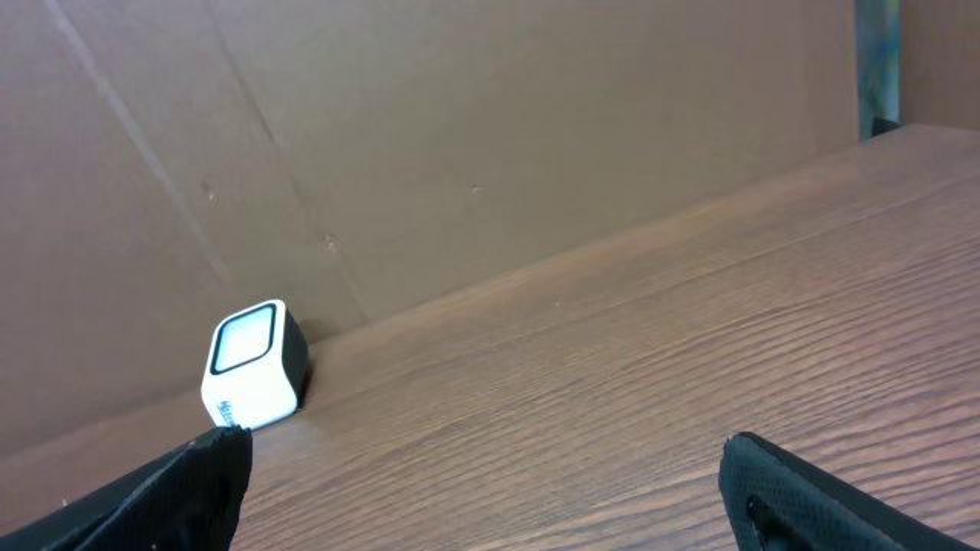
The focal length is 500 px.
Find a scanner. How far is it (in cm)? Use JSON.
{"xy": [251, 365], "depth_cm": 50.7}
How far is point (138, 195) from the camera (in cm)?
58.3
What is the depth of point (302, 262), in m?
0.63
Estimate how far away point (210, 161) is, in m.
0.58
